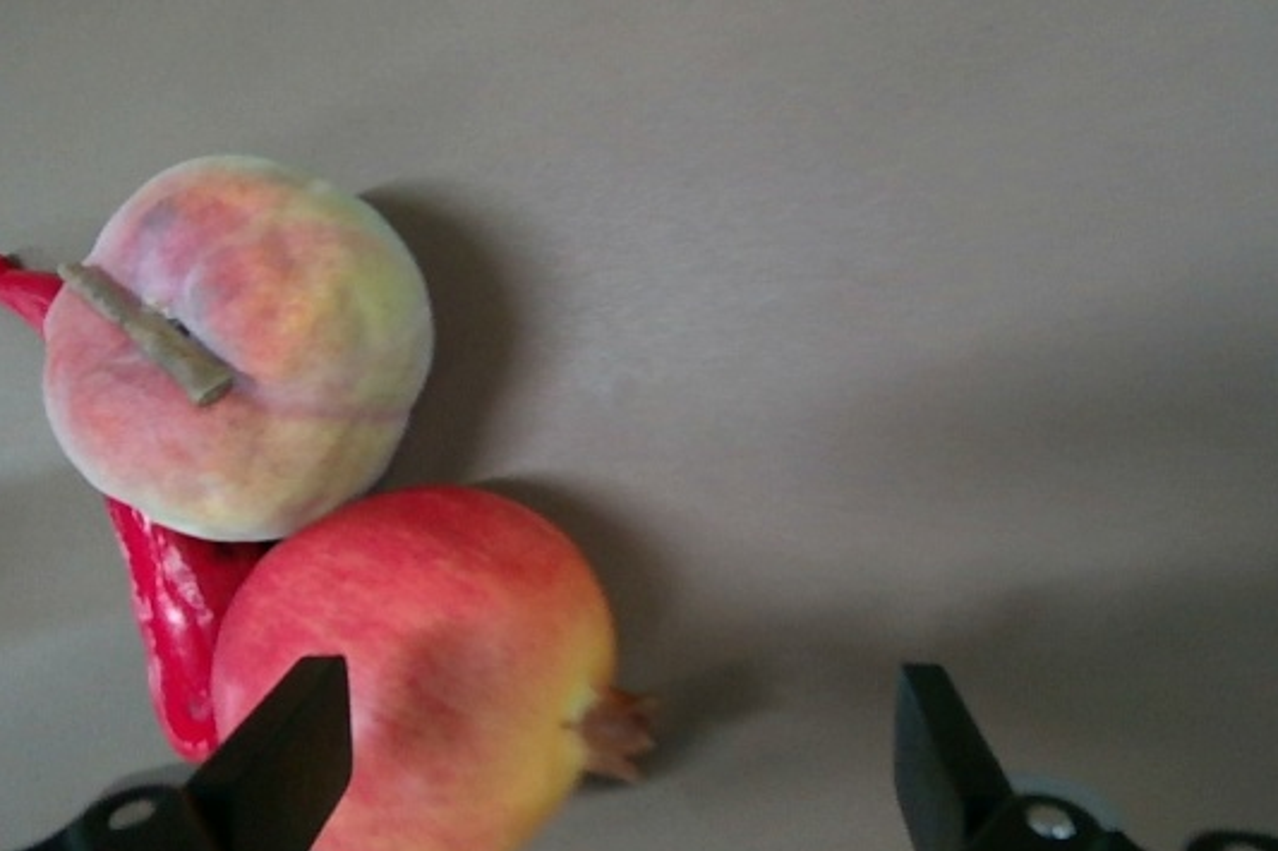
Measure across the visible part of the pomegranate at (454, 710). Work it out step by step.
True size ≈ 7.3 cm
Edge pixels: (304, 531), (545, 820)
Size in pixels = √((545 − 304)² + (820 − 531)²) = 376 px
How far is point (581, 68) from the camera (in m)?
0.226
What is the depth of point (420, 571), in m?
0.172
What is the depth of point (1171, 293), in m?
0.196
